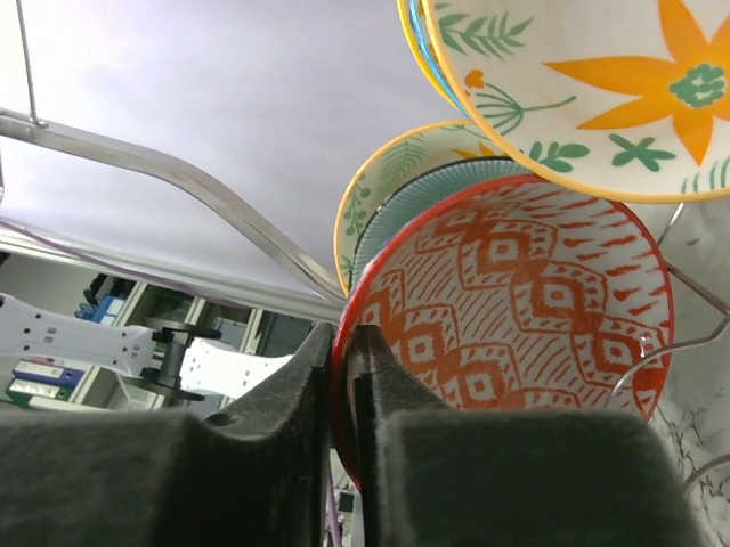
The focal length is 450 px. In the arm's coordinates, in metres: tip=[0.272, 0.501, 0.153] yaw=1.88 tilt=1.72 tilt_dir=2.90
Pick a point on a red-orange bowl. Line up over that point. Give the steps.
Red-orange bowl: pixel (513, 309)
Spot straight below the gripper: (661, 411)
Gap right in the picture ≈ 0.016 m (measured in the arm's xy plane; from this camera angle, the point appears left of the landing spot)
Gap up in the picture ≈ 0.022 m
Picture right, in the arm's axes = (cos(yaw), sin(yaw)) = (cos(1.88), sin(1.88)) = (-0.304, 0.953)
Picture up, in the arm's axes = (-sin(yaw), cos(yaw)) = (-0.953, -0.304)
Move = gap right × picture right + gap up × picture up = 0.016 × (-0.304, 0.953) + 0.022 × (-0.953, -0.304) = (-0.026, 0.009) m
Goal = tip + move = (0.272, 0.501) + (-0.026, 0.009) = (0.246, 0.510) m
Distance to move = √((-0.026)² + 0.009²) = 0.028 m
Lined up before the move (within 0.02 m)? 0.028 ≥ 0.02, so no
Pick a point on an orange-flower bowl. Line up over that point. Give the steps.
Orange-flower bowl: pixel (593, 92)
Spot straight below the gripper: (661, 411)
Gap right in the picture ≈ 0.095 m (measured in the arm's xy plane; from this camera angle, the point appears left of the landing spot)
Gap up in the picture ≈ 0.014 m
Picture right, in the arm's axes = (cos(yaw), sin(yaw)) = (cos(1.88), sin(1.88)) = (-0.304, 0.953)
Picture up, in the arm's axes = (-sin(yaw), cos(yaw)) = (-0.953, -0.304)
Move = gap right × picture right + gap up × picture up = 0.095 × (-0.304, 0.953) + 0.014 × (-0.953, -0.304) = (-0.042, 0.086) m
Goal = tip + move = (0.272, 0.501) + (-0.042, 0.086) = (0.230, 0.587) m
Distance to move = √((-0.042)² + 0.086²) = 0.096 m
Lined up before the move (within 0.02 m)? 0.096 ≥ 0.02, so no
